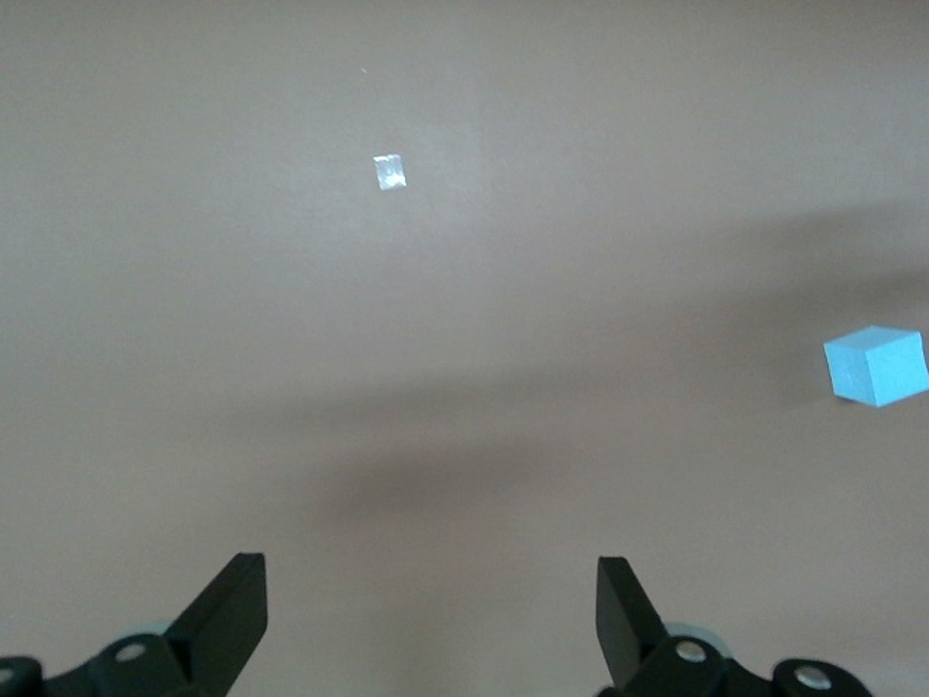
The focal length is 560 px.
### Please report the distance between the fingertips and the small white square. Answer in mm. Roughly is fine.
roughly 439 millimetres

